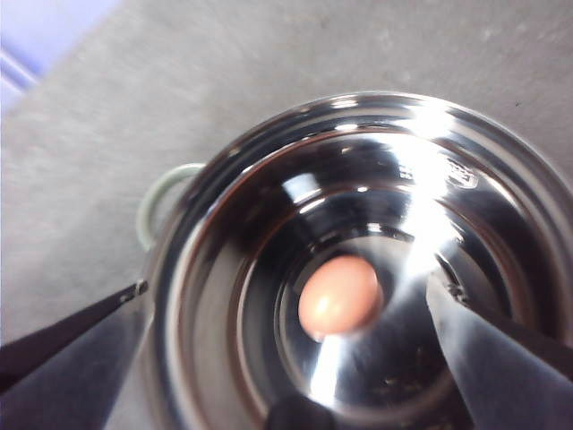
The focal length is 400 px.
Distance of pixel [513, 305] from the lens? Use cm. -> The depth is 22.4 cm.
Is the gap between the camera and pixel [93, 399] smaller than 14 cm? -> Yes.
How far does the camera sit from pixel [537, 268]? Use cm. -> Around 20.2 cm.
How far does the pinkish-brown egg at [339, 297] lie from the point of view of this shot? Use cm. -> Roughly 25.4 cm from the viewpoint.
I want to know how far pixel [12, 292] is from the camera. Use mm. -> I'd say 441 mm.
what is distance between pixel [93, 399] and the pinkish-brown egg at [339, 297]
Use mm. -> It's about 174 mm.
